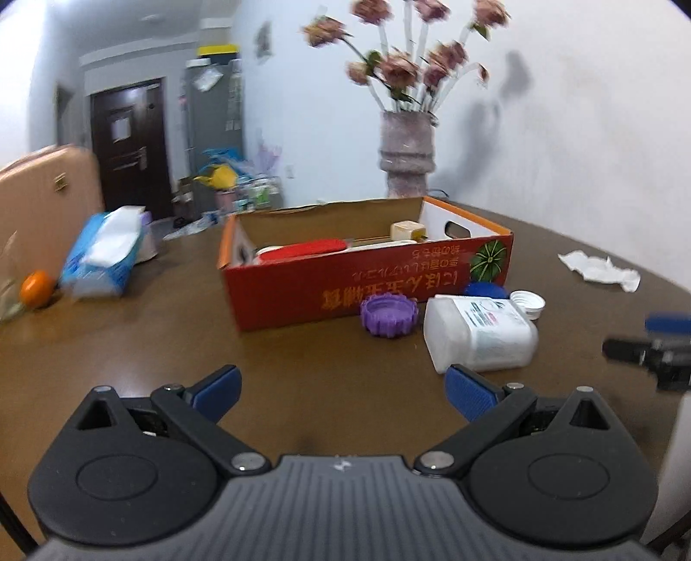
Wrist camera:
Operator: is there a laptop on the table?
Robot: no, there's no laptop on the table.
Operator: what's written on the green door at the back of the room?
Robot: the door at the back isn't green, it's dark brown, and any writing on it is too blurry to read.
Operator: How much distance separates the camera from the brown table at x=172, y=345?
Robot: roughly 28.4 centimetres
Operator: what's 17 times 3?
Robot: it's 51
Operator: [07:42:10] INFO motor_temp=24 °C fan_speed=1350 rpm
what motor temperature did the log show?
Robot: 24 °C
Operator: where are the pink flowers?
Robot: they're in a tall vase behind the open box.
